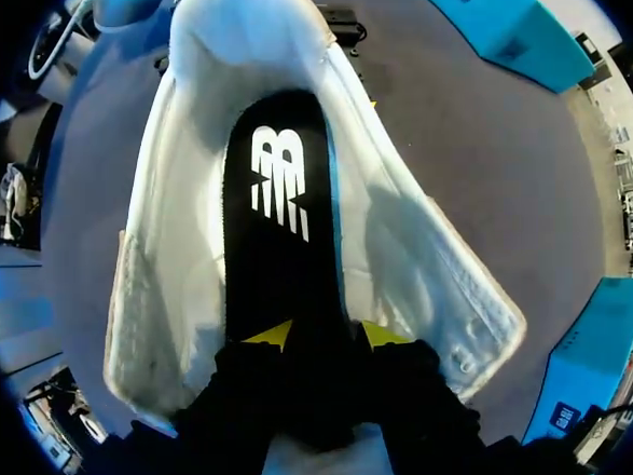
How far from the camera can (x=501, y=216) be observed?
152 mm

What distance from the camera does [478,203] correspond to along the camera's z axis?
151mm

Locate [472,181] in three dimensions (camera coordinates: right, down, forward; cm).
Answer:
(12.9, -4.7, 15.2)

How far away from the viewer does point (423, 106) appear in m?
0.15

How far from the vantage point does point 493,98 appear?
0.16 meters

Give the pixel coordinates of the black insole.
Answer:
(283, 221)

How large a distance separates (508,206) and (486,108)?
0.356 ft

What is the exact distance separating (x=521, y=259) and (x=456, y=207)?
3.89 inches

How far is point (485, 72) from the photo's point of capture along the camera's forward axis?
0.16 metres

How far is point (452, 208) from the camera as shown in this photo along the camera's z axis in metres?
0.15

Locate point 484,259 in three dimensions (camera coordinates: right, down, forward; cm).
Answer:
(13.7, 1.8, 14.8)

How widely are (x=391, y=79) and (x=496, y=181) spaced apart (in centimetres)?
13.1

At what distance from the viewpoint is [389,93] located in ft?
0.50

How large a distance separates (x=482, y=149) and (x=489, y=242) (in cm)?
8.5

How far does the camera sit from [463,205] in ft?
0.49
